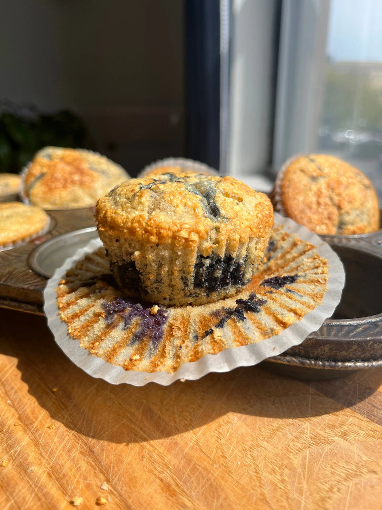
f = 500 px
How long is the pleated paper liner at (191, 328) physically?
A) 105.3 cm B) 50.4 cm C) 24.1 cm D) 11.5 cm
D
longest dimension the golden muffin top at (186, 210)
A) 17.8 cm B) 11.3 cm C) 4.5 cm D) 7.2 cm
D
